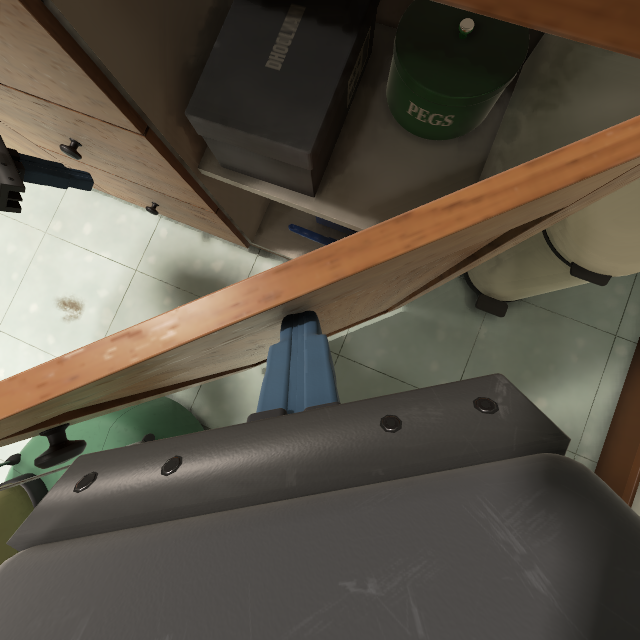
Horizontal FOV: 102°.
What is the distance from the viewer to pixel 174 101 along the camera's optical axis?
403 millimetres

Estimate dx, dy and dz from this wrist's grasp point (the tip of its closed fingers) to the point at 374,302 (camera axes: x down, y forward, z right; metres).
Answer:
(-0.030, 0.225, 0.090)

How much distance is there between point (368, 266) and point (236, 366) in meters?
0.498

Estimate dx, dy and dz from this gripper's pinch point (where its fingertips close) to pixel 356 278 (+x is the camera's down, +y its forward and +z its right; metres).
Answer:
(-0.024, -0.026, 0.028)

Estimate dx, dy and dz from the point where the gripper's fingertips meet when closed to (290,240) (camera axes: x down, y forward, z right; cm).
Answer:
(-26.0, 68.2, -8.5)

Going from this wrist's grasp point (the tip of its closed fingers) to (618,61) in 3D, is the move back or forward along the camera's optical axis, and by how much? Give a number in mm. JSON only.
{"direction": "forward", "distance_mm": 60}

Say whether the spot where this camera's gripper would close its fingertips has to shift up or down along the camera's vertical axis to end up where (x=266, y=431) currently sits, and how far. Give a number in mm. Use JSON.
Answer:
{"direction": "down", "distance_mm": 22}

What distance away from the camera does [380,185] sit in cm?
47.4

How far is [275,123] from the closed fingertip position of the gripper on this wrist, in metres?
0.360

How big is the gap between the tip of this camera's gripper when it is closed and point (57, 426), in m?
0.258

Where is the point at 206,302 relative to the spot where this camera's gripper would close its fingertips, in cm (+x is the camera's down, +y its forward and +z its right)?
(-1.2, -3.4, -4.2)

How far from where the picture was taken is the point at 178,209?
2.378 feet

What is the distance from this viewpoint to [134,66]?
333 mm

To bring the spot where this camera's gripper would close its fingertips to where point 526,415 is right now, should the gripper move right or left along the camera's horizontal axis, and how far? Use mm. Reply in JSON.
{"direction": "right", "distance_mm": 52}

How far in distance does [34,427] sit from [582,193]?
403mm

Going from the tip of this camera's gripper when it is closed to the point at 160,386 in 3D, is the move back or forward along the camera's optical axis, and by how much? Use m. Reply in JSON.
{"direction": "forward", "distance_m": 0.182}

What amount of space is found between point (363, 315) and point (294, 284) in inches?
18.71

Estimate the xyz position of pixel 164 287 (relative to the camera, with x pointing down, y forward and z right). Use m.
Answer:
(-0.118, 0.938, -0.563)

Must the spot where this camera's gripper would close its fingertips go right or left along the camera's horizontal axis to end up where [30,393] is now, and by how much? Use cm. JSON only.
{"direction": "left", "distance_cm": 12.3}

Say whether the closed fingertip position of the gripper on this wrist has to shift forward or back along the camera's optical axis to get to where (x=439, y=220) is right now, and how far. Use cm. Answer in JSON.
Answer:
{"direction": "back", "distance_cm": 3.7}
